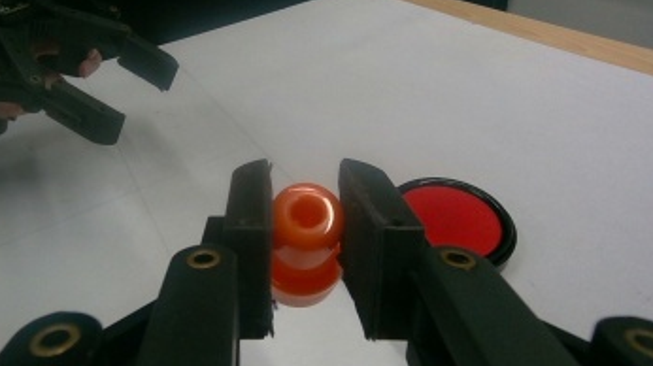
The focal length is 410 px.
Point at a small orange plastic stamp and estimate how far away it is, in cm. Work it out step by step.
Pixel: (306, 208)
Edges: (305, 307), (309, 184)
Apparent span = sqrt((309 - 305)^2 + (307 - 184)^2) = 123 px
Actual span: about 3.0 cm
Distance = focal length * actual span / apparent span = 410 * 3.0 / 123 = 10.0 cm
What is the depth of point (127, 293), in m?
0.220
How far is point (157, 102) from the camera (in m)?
0.379
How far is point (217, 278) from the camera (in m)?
0.066
